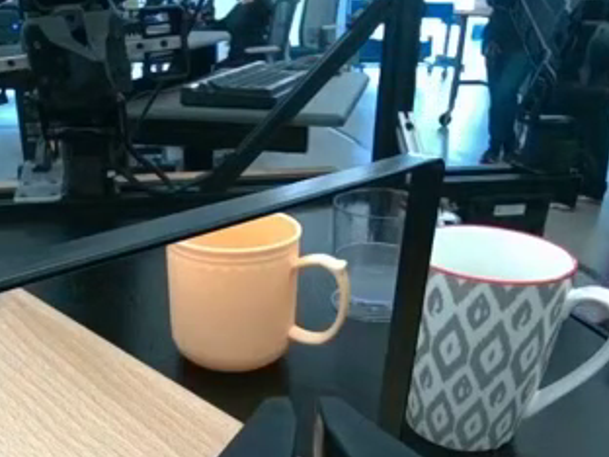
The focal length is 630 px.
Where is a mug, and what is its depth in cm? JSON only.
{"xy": [500, 293], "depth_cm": 29.1}
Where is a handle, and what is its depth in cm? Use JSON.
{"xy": [309, 336], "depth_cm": 41.0}
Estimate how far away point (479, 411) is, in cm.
32.7
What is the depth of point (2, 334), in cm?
36.0
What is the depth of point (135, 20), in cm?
51.0
